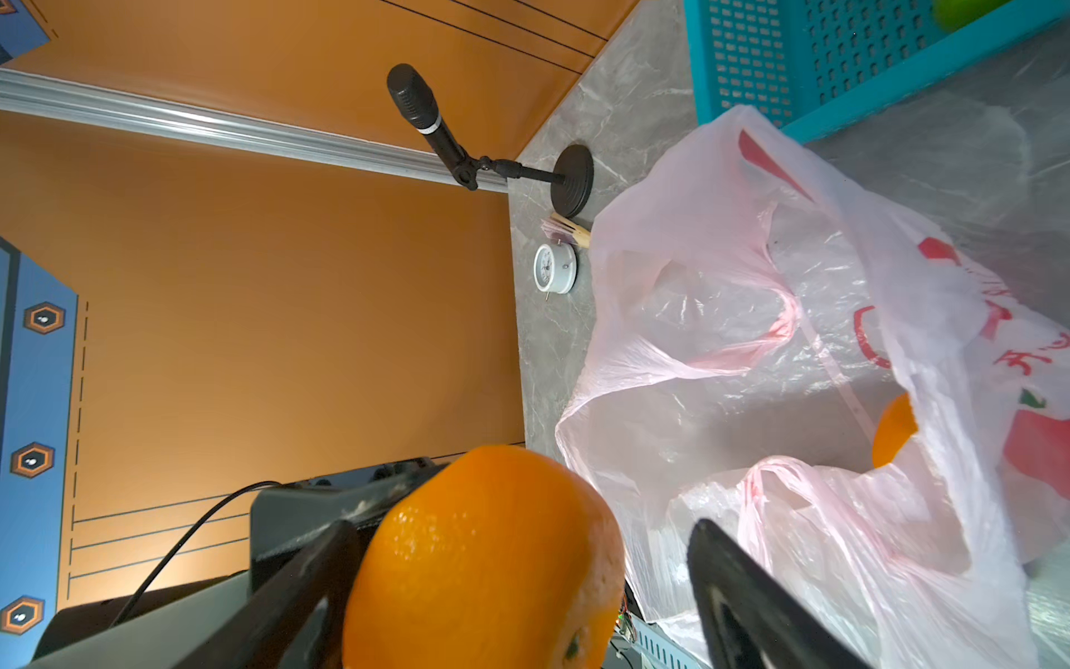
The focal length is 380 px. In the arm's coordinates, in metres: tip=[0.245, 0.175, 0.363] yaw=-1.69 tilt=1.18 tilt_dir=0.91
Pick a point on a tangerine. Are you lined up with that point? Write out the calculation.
Tangerine: at (486, 556)
Spot straight below the gripper: (986, 411)
Offset right in the picture ≈ 0.016 m (measured in the arm's xy plane; from this camera angle, the point appears left of the landing spot)
Offset up in the picture ≈ 0.008 m (measured in the arm's xy plane; from this camera angle, the point appears below the landing spot)
Picture right, in the arm's axes = (cos(yaw), sin(yaw)) = (cos(-1.69), sin(-1.69)) = (-0.119, -0.993)
Picture up, in the arm's axes = (-sin(yaw), cos(yaw)) = (0.993, -0.119)
Move = offset right × picture right + offset up × picture up = 0.016 × (-0.119, -0.993) + 0.008 × (0.993, -0.119) = (0.006, -0.017) m
New position = tip + move = (0.245, 0.175) + (0.006, -0.017) = (0.251, 0.158) m
Length of the move = √(0.006² + (-0.017)²) = 0.018 m
Lined up (within 0.02 m)? 0.018 < 0.02, so yes
